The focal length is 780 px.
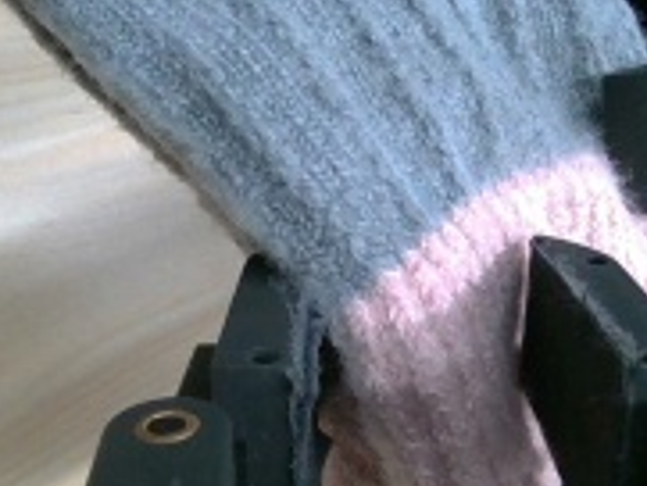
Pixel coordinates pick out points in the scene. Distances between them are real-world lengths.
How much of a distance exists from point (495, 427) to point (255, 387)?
0.045 m

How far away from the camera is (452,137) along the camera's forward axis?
0.318ft

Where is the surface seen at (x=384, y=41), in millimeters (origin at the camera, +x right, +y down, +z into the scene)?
(8, -25, 96)

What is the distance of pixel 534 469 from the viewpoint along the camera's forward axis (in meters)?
0.108

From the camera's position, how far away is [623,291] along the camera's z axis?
0.081m

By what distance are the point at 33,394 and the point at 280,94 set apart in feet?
0.477

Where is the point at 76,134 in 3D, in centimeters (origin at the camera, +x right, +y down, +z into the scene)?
(-7.6, -3.4, 24.2)

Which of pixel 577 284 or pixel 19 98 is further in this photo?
pixel 19 98

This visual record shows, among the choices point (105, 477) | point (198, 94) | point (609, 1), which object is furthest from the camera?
point (609, 1)

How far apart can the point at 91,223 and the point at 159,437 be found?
0.176m

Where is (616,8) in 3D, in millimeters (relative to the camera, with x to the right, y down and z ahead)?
(53, -42, 137)

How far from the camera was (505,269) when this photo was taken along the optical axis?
0.312ft

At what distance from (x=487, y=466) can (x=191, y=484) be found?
0.058 m

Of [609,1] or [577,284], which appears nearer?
[577,284]

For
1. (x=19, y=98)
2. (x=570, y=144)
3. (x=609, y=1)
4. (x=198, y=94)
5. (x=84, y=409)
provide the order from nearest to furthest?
(x=198, y=94) < (x=570, y=144) < (x=609, y=1) < (x=84, y=409) < (x=19, y=98)

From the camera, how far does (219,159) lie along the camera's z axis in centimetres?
8.3

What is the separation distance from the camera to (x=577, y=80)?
0.391ft

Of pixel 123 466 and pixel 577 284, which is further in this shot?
pixel 577 284

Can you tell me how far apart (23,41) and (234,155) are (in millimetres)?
191

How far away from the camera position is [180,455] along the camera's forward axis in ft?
0.209

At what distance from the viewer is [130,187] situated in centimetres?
24.5

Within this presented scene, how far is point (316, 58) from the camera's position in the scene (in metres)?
0.090
